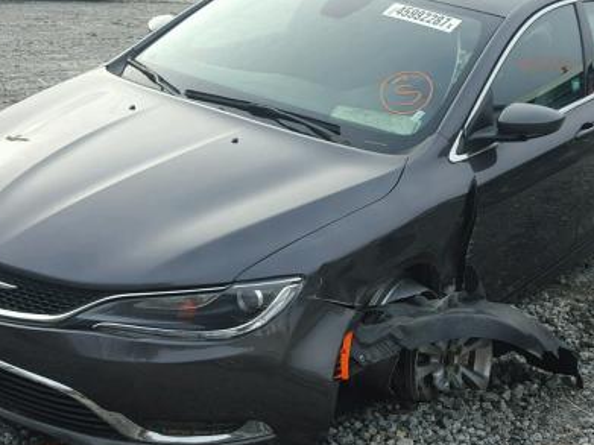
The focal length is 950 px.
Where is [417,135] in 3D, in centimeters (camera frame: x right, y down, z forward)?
(47, -34, 369)

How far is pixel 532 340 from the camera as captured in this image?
3.74 metres

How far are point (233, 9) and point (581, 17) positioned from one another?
174 cm

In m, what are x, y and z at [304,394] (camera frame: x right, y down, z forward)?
(0.02, 0.55, 3.05)

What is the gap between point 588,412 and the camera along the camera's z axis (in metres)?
3.83

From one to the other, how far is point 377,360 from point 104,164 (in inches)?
47.4

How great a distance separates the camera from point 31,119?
396cm

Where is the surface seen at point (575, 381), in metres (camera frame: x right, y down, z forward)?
(1.19, 0.68, 4.04)

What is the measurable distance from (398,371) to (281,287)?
0.81 metres

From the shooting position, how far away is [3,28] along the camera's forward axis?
44.9 feet

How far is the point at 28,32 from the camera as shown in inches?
526

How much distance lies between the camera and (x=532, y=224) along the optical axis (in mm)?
4214

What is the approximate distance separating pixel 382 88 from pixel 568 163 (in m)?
1.07

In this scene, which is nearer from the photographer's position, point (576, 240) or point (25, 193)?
point (25, 193)

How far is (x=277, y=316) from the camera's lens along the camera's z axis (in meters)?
2.94

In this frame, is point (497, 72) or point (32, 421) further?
point (497, 72)

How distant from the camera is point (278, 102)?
394cm

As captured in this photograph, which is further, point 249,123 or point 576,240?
point 576,240

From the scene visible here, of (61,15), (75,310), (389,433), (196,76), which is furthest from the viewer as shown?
(61,15)

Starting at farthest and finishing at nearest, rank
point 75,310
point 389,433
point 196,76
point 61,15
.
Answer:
point 61,15 > point 196,76 > point 389,433 > point 75,310

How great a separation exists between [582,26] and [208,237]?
261 centimetres

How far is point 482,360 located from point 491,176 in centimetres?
74

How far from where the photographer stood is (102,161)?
347 centimetres
